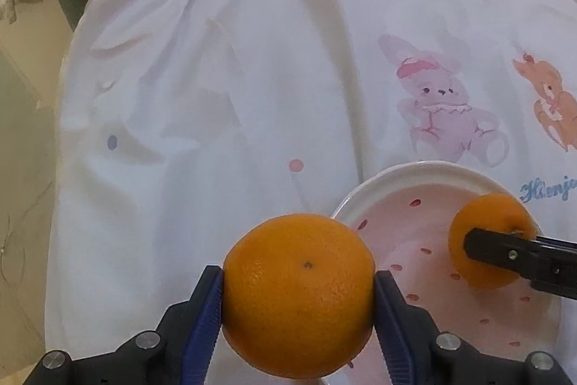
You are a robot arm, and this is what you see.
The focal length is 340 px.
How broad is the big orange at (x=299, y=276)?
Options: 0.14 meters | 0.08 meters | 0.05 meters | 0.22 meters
0.05 meters
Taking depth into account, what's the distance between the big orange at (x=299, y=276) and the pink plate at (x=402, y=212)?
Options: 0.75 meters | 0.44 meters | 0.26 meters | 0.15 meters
0.15 meters
